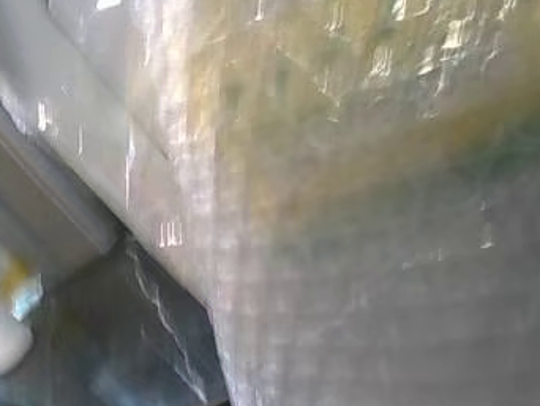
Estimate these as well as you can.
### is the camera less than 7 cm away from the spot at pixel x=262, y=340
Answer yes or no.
No.

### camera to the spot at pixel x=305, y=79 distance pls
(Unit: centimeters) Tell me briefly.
Seen from the camera, the spot at pixel x=305, y=79 lies at a depth of 11.3 cm.

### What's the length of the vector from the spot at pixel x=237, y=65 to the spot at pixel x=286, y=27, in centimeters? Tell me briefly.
distance from the spot at pixel x=237, y=65 to the spot at pixel x=286, y=27 is roughly 1.0 cm

